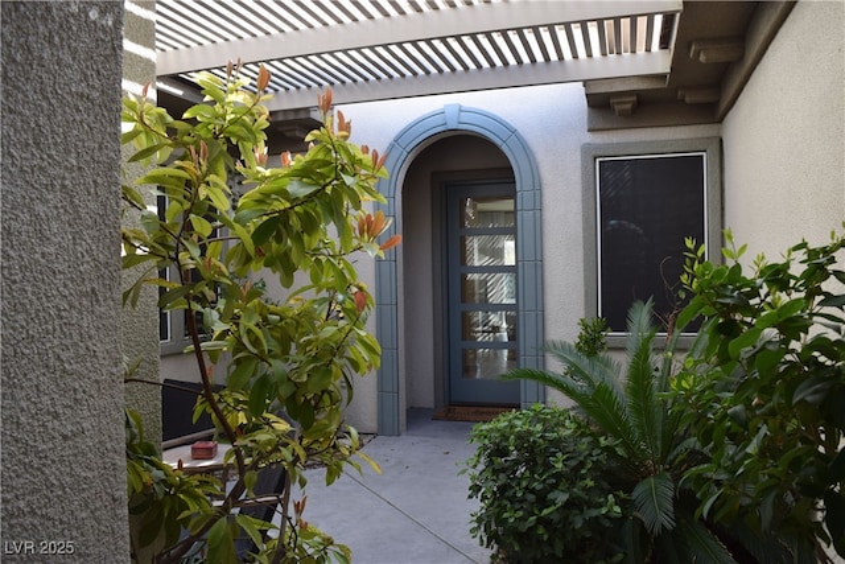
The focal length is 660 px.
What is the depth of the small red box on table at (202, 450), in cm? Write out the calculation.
Edge pixels: (190, 450), (217, 450)
Physical span ≈ 14.3 cm
Span in pixels = 217 − 190 = 27 px
Distance from the camera = focal length × physical span ÷ span in pixels = 660 × 14.3 ÷ 27 = 349.6 cm
